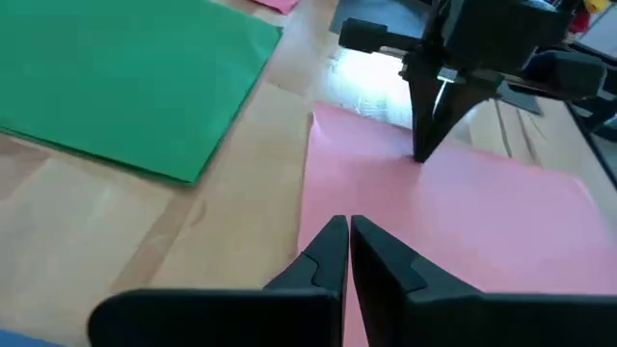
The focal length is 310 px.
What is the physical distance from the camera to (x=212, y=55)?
27.8 centimetres

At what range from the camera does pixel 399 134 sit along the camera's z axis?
0.950 ft

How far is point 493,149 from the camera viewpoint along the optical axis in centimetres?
32.3

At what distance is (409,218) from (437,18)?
14.9 cm

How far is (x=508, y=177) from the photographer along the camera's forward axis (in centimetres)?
30.0

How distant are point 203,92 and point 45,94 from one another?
0.10 m

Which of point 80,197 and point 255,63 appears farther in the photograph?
point 255,63

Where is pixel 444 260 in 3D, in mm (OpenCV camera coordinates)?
(94, 59, 218)

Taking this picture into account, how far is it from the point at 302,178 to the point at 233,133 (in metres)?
0.06

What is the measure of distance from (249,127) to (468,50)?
0.15 m

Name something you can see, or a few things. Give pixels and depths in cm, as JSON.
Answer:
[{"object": "pink sheet", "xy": [453, 212], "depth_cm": 24.9}, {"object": "green sheet", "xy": [125, 77], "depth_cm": 23.1}]

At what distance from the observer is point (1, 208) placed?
0.15 meters

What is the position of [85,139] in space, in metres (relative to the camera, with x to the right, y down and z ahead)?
(-0.140, -0.023, 0.191)

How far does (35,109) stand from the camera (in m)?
0.19

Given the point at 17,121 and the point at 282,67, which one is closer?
the point at 17,121

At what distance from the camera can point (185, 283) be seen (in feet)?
0.52

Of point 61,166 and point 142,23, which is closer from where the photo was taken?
point 61,166

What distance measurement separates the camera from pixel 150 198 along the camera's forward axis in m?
0.18
